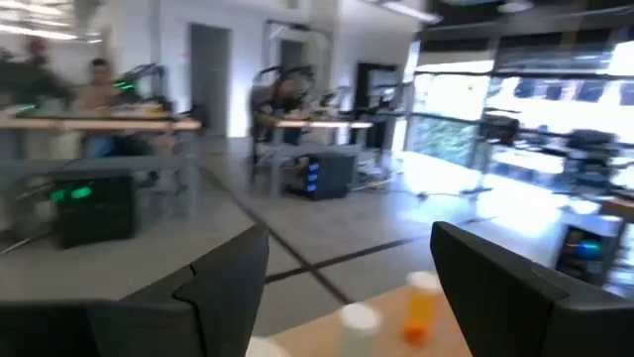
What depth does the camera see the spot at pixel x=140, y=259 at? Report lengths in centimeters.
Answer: Looks like 207.7 centimeters.
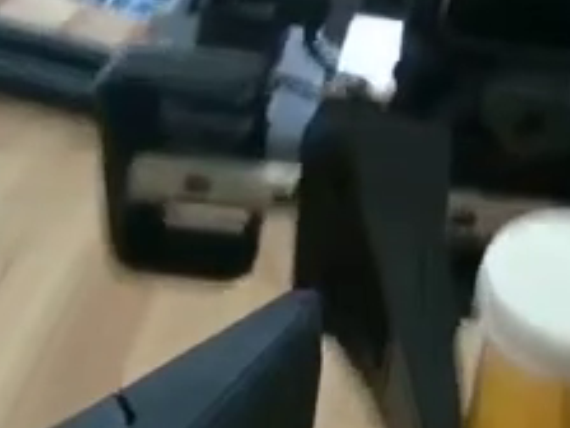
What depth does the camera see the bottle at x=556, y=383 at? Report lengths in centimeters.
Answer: Looks like 9.7 centimeters.
